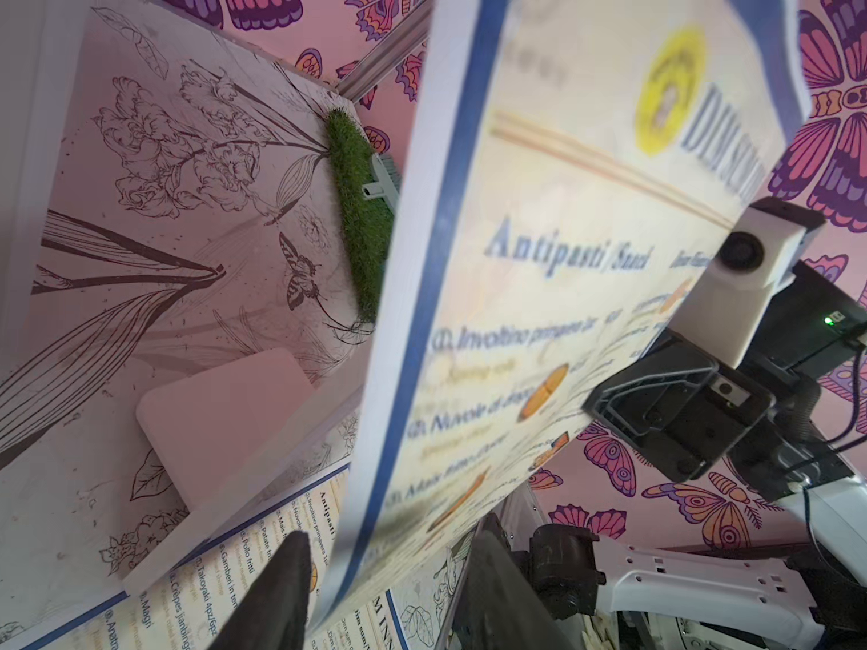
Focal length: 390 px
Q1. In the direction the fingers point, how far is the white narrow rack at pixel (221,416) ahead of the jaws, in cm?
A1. 17.7 cm in the pointing direction.

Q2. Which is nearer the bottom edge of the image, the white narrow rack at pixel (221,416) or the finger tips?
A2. The finger tips are closer to the bottom edge than the white narrow rack at pixel (221,416).

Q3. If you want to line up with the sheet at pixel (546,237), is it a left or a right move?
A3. I'm going with right.

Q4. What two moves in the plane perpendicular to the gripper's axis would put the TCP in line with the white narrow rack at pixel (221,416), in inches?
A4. It's 5.2 in left and 3.8 in down.

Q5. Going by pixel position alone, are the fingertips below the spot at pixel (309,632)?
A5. No.

